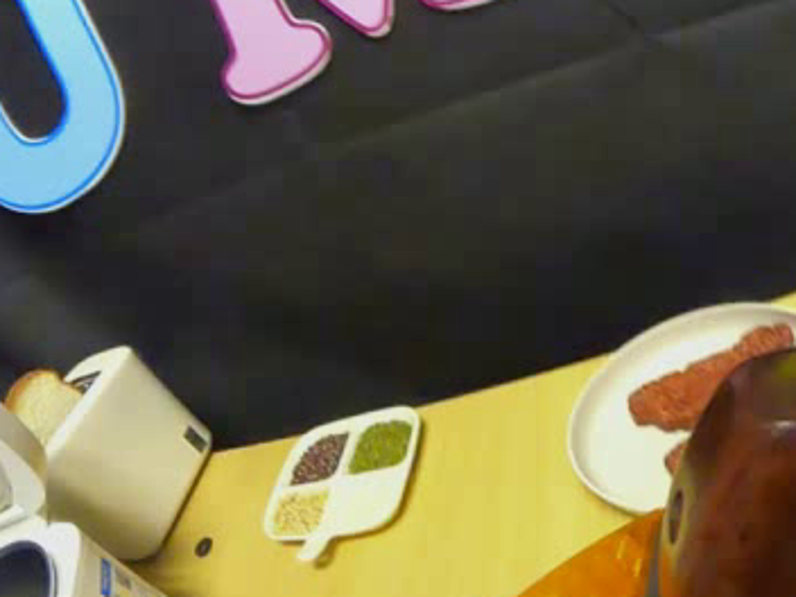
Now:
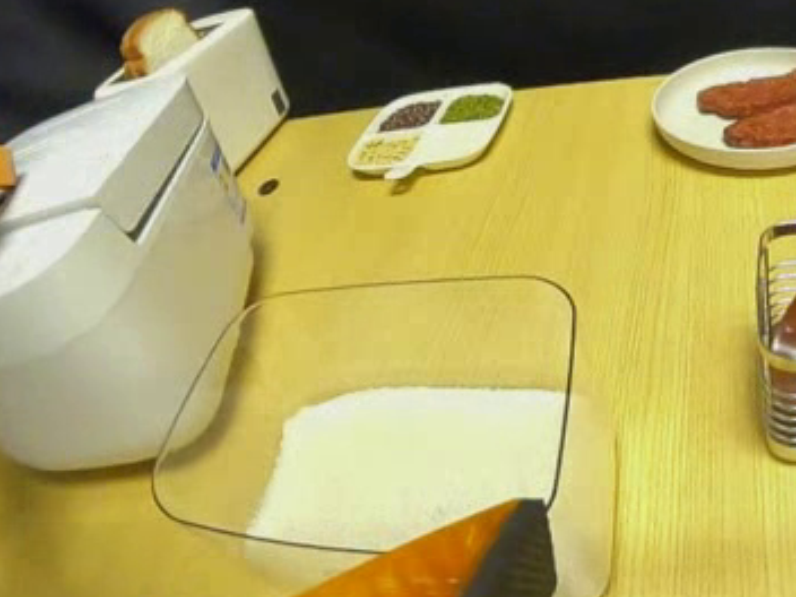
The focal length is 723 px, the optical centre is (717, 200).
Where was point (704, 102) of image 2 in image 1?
[637, 411]
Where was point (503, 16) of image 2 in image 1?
[404, 305]
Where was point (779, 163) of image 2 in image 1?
hidden
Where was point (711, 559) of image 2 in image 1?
out of view
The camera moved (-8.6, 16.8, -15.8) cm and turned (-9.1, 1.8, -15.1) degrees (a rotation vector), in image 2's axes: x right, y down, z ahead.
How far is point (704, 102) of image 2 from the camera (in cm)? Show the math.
In image 1: (637, 411)
Lens distortion: too large to triangulate
Depth ≈ 66.5 cm
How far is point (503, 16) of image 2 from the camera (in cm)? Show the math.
In image 1: (404, 305)
Lens distortion: too large to triangulate
Depth ≈ 79.5 cm
